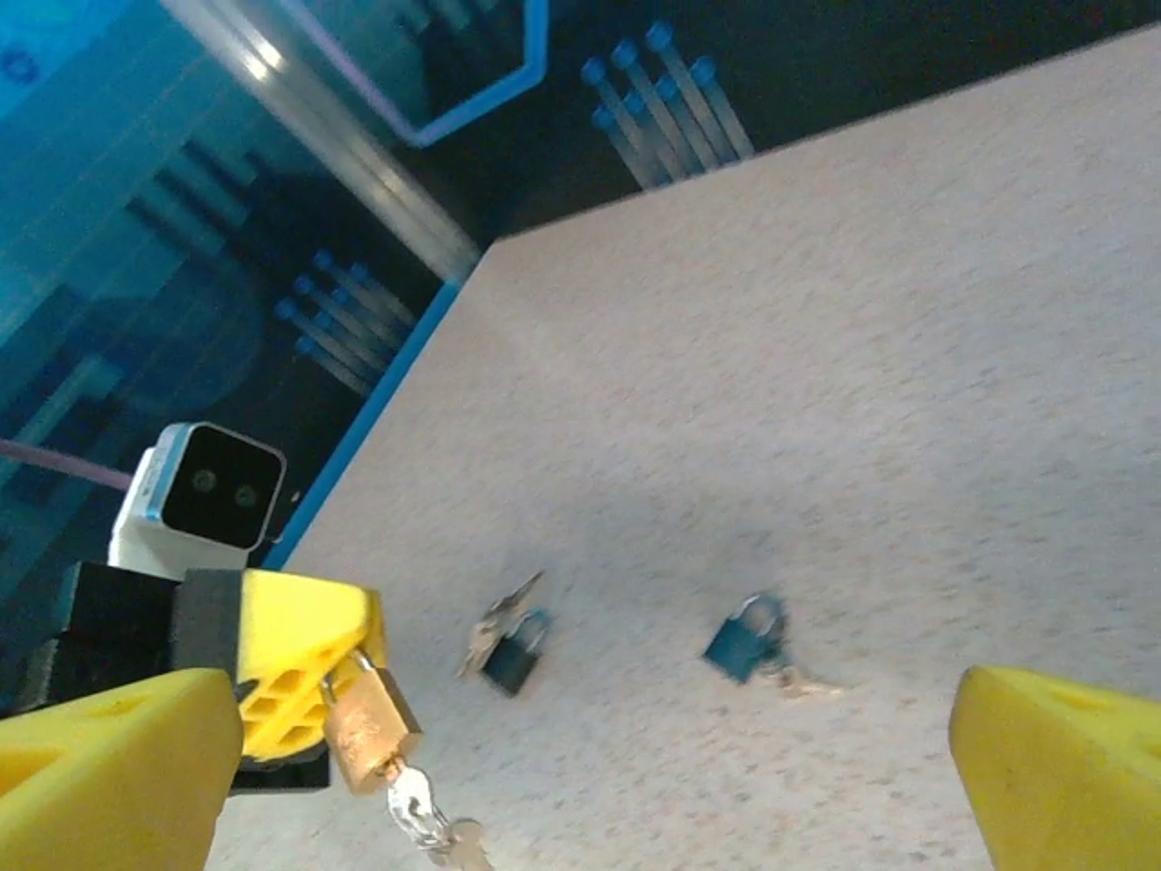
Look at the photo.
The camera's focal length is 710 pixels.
Q1. Poking the brass lock so it moves away from the image's vertical centre line: right or left side?
A1. right

Q2. If a laser dot intended for the padlock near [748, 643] fell on the brass lock, would the dot be off to the left or right of where it should be?
A2. left

Q3. With only the camera's flash lighting them and equally reflective surfaces, which should I tell someone will look dimmer, the padlock or the brass lock?
A3. the padlock

